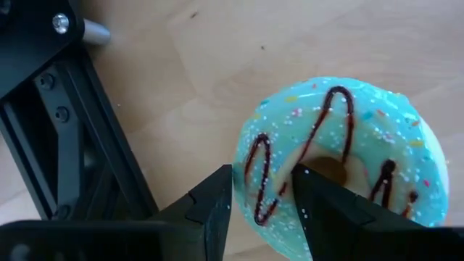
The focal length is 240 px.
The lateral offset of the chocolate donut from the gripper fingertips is 3.0 centimetres to the right.
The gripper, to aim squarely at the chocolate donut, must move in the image up.
